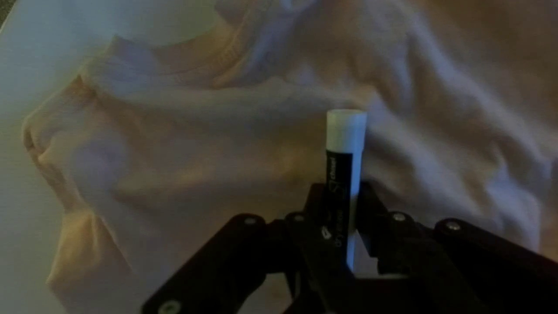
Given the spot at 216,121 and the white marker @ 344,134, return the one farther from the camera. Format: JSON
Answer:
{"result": "spot at 216,121"}
